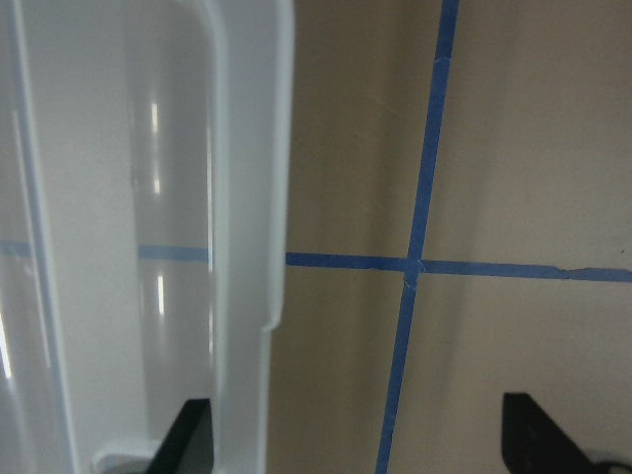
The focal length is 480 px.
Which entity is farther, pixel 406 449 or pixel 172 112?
pixel 406 449

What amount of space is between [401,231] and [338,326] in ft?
0.278

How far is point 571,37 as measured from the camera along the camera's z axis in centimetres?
28.6

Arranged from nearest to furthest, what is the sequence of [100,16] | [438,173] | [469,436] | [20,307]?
[100,16]
[438,173]
[20,307]
[469,436]

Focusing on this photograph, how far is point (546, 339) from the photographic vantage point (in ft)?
1.180

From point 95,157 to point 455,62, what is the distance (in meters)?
0.229

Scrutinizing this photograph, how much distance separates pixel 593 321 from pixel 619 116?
0.151 metres

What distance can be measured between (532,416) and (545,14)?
24.9 cm

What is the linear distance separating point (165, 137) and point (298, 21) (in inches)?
4.20

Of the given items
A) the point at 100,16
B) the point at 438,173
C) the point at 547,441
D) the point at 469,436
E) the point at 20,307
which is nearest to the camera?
the point at 547,441

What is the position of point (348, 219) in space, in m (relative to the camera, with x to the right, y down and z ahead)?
(0.022, -0.012, 0.320)

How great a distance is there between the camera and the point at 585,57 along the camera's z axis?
0.952ft

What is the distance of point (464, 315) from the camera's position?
350mm

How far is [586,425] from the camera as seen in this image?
1.284ft

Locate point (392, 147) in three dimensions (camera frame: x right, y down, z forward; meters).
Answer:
(0.049, -0.057, 0.305)

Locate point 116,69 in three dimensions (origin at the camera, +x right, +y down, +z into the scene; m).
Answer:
(-0.118, -0.099, 0.282)

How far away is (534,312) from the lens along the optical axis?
35.1 cm

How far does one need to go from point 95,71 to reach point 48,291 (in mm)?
154

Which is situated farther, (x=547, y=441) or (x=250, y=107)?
(x=250, y=107)

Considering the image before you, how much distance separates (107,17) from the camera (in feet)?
0.891

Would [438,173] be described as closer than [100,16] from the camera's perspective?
No

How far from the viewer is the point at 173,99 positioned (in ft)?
0.948

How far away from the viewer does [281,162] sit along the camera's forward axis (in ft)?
1.002
